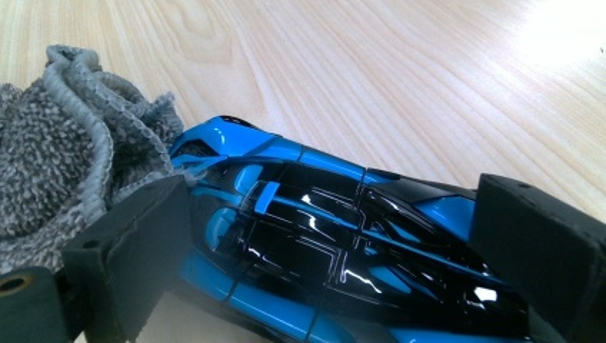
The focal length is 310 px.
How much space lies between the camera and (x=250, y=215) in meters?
0.095

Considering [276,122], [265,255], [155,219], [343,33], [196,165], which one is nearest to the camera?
[155,219]

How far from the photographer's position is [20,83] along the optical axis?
17.6 centimetres

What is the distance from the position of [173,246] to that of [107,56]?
0.551 feet

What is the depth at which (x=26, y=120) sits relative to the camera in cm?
8.9

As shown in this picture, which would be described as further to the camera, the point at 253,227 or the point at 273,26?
the point at 273,26

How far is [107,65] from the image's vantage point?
0.185 metres

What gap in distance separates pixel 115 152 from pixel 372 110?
0.121 metres

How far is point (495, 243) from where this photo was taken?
78 millimetres

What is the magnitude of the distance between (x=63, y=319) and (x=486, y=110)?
0.186 m

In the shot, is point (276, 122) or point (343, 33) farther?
point (343, 33)

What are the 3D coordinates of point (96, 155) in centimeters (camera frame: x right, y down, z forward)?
(-5.7, -0.5, 8.6)

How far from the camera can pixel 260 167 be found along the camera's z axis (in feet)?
0.359

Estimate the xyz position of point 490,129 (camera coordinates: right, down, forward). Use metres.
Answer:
(0.096, -0.022, 0.156)

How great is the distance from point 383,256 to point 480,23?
0.203 metres

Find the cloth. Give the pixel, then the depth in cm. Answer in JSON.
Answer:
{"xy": [57, 165], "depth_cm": 8.9}

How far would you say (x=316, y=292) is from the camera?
8.5cm

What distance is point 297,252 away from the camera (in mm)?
89
